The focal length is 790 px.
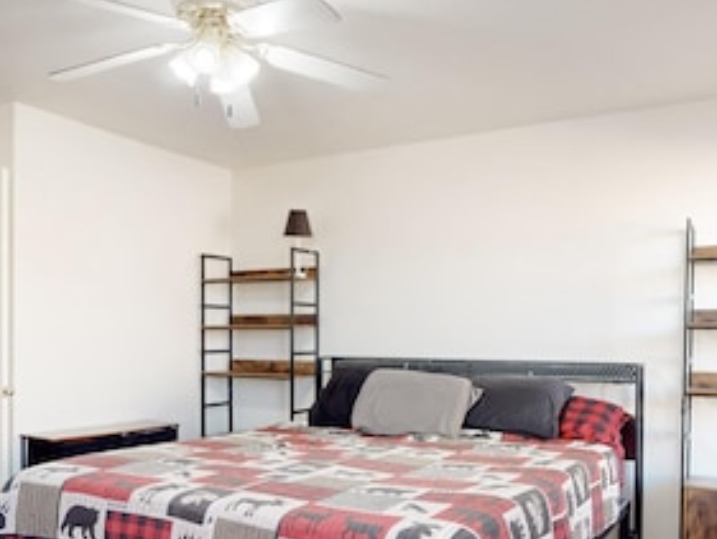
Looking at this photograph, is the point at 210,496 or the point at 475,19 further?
the point at 475,19

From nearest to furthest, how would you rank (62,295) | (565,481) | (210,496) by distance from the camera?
1. (210,496)
2. (565,481)
3. (62,295)

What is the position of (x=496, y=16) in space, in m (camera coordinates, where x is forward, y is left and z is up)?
(3.29, -0.51, 0.97)

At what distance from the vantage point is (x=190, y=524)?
7.96 feet

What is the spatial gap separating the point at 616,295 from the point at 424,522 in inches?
110

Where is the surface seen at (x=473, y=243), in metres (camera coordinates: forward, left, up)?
(5.12, -0.68, 0.15)

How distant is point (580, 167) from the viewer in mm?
4873

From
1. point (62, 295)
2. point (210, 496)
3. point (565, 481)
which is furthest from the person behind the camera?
point (62, 295)

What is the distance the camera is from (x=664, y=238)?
15.3 ft

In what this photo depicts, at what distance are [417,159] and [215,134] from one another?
1319 mm

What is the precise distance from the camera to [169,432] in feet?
15.2

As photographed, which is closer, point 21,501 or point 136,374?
point 21,501

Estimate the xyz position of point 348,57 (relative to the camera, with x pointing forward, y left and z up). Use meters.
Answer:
(3.66, 0.07, 0.94)

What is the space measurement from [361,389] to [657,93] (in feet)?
7.12

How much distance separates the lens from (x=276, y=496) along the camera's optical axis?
2.57 meters

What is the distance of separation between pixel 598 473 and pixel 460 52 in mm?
1924

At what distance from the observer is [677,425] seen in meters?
4.54

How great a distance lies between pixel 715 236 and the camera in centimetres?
454

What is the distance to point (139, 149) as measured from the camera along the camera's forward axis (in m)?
5.06

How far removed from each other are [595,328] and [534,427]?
0.89 meters

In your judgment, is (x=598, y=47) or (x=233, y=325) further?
(x=233, y=325)

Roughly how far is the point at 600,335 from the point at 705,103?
1.33 metres

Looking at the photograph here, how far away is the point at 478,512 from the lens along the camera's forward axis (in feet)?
8.09
